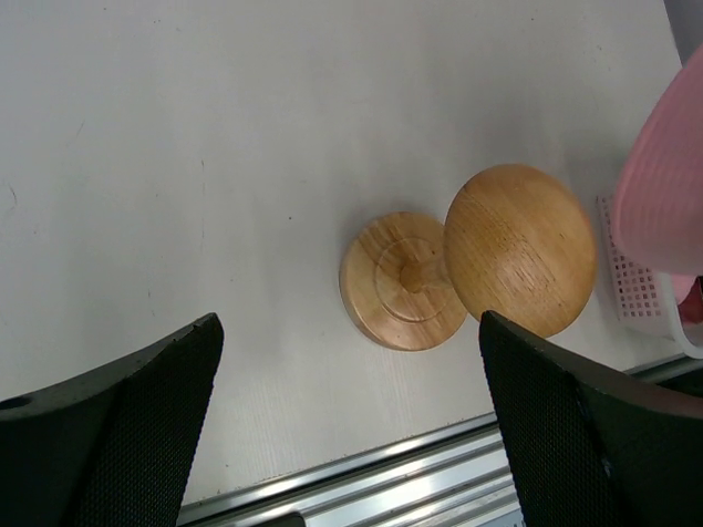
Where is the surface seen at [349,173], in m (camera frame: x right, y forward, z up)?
(-0.002, 0.491, 0.103)

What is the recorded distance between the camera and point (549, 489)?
9.5 cm

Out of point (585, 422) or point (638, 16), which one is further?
point (638, 16)

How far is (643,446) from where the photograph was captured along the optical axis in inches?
2.52

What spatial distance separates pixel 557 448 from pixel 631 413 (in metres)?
0.030

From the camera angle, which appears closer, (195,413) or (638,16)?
(195,413)

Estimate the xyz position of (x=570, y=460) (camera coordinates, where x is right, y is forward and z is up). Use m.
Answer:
(0.045, 0.086, -0.040)

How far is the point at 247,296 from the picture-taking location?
0.435m

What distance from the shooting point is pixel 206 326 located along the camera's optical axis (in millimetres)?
132

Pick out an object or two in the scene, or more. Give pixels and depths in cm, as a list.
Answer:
- stand [484, 258]: 26.8 cm
- perforated basket [633, 288]: 54.2 cm

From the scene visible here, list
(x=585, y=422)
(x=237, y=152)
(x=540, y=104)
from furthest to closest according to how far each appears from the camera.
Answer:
1. (x=540, y=104)
2. (x=237, y=152)
3. (x=585, y=422)

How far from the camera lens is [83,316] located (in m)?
0.389

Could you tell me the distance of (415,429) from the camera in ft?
1.521

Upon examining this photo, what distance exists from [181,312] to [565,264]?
33.5 centimetres

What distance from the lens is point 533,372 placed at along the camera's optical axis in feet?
0.342

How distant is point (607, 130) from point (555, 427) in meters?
0.675

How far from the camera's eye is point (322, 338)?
1.477 ft

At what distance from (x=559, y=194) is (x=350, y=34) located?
0.361 m
